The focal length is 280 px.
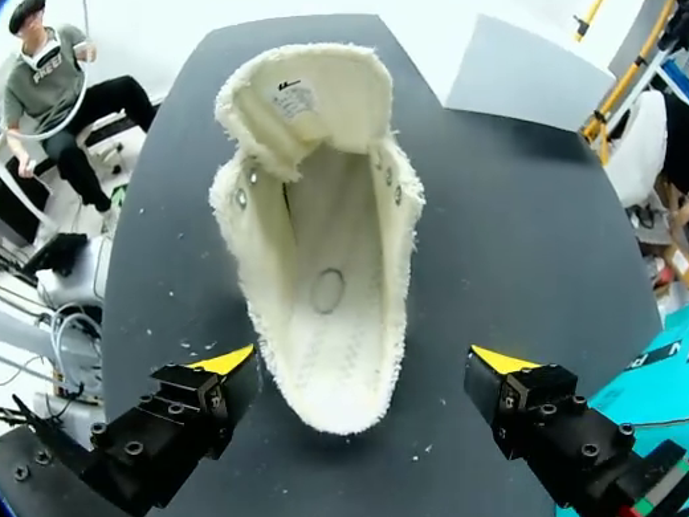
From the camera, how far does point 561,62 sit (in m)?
0.209

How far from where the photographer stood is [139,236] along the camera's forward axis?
215 millimetres

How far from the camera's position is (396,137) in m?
0.274

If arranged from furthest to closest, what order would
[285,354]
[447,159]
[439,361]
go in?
[447,159]
[439,361]
[285,354]

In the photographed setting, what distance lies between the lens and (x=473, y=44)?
213 millimetres

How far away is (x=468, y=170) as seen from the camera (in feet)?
0.862

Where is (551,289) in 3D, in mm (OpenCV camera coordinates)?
(197, 31, 214)

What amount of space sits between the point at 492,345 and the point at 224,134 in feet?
1.085

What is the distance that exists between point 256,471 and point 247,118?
8.69 inches

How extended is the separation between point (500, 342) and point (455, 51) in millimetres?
314

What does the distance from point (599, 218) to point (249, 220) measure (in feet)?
1.337

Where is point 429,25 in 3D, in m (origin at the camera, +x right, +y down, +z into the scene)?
(0.109, -0.320, 0.272)

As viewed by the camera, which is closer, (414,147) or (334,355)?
(334,355)

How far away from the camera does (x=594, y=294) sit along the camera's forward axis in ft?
0.695

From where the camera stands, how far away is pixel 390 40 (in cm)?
38.0

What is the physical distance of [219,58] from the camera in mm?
346

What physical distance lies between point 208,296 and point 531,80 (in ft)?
1.426

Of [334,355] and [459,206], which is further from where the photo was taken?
[459,206]

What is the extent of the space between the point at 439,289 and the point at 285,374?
134mm

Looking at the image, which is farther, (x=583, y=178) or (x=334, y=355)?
(x=583, y=178)

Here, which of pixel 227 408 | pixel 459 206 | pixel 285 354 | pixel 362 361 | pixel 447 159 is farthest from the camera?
pixel 447 159

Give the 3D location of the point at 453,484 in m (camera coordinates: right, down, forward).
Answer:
(0.077, 0.169, 0.146)

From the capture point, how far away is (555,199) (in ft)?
0.852
